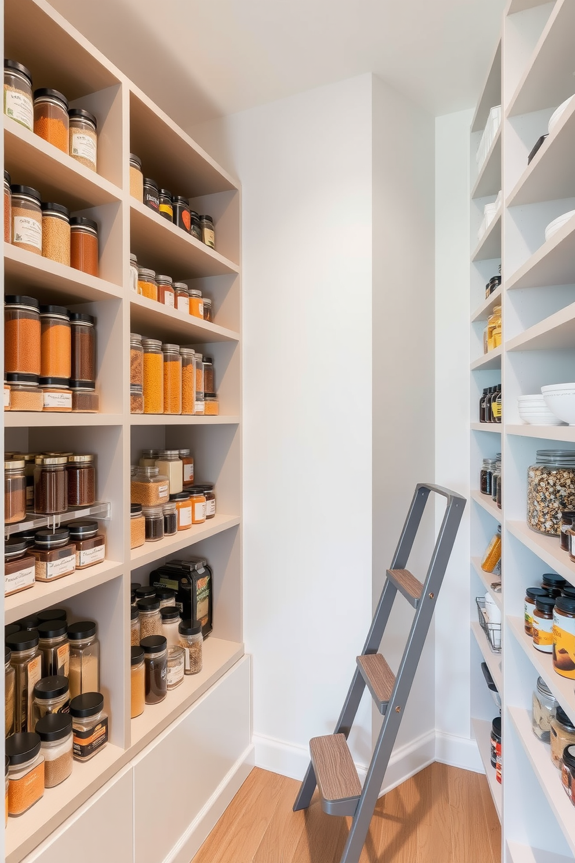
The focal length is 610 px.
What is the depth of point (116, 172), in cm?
117.0
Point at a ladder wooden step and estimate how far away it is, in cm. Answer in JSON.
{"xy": [335, 774], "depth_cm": 121.2}
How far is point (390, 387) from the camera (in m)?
1.52
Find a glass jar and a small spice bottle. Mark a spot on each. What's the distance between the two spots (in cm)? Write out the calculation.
Glass jar: at (24, 675), depth ~ 106.2 cm
Small spice bottle: at (24, 772), depth ~ 97.3 cm
Difference across the image ~ 12.5 cm
Depth difference = 106.2 - 97.3 = 8.9 cm
Straight-line distance = sqrt(difference across the image**2 + depth difference**2) = sqrt(12.5**2 + 8.9**2) = 15.3 cm
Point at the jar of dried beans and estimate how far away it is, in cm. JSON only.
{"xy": [51, 116], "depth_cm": 106.5}
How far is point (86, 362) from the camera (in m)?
1.16
